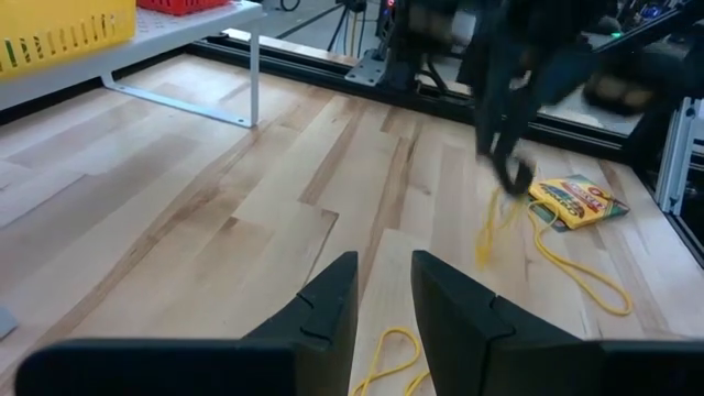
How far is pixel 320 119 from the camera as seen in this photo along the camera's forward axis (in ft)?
1.582

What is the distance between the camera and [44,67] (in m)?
0.179

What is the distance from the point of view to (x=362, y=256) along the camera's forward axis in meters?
0.299

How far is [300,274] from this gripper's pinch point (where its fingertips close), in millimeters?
177

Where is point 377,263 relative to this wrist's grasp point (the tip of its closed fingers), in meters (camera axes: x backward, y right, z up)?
(-0.185, 0.009, -0.032)

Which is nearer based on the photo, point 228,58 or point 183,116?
point 183,116

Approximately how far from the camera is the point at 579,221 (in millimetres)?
371

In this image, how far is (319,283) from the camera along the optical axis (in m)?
0.081

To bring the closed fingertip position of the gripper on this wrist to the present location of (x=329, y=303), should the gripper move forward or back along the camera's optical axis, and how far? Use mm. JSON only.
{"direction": "back", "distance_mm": 39}

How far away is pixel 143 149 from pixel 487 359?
0.403 meters

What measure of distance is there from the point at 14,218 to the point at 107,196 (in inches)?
2.42

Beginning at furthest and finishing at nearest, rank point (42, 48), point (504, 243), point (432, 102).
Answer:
point (432, 102) → point (504, 243) → point (42, 48)

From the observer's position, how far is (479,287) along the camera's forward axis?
0.260 feet

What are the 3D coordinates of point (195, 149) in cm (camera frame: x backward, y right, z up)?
(-38.4, -17.3, 5.7)

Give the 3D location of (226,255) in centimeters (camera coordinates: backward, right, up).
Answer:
(-27.7, -10.1, -4.2)

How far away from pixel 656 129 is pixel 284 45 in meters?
0.595

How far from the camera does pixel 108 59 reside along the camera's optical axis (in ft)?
0.692

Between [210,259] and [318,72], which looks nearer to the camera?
[210,259]

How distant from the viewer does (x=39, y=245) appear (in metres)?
0.259

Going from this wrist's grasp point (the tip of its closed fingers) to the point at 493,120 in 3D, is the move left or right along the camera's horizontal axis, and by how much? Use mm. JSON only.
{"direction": "right", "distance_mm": 74}

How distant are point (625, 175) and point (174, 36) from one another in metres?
0.567

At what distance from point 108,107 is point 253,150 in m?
0.193

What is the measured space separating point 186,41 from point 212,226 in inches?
5.88

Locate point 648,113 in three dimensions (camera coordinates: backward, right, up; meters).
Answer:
(-0.477, 0.398, 0.119)

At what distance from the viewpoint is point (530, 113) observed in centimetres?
21.3

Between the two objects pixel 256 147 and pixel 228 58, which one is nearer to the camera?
pixel 256 147

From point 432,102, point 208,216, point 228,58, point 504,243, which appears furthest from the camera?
point 228,58
